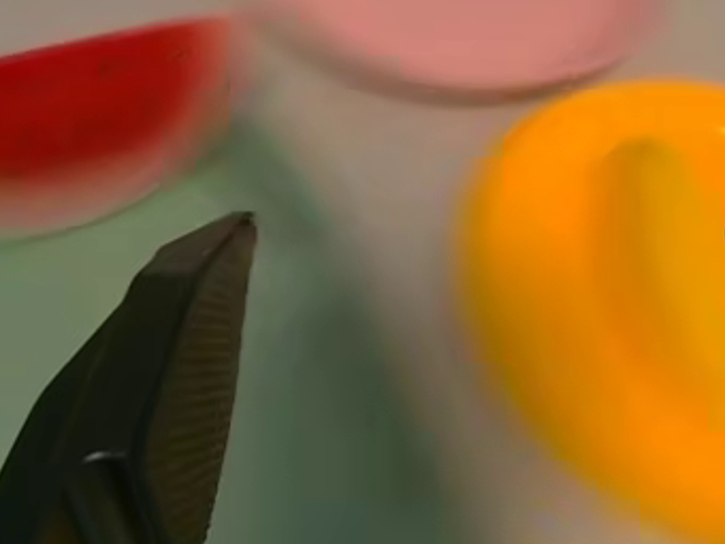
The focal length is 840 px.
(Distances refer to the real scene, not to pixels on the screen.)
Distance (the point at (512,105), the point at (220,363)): 254 mm
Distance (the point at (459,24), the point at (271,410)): 192 mm
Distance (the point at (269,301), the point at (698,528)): 147 mm
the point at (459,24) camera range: 357 mm
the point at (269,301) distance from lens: 278 mm
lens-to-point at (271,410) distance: 258 mm
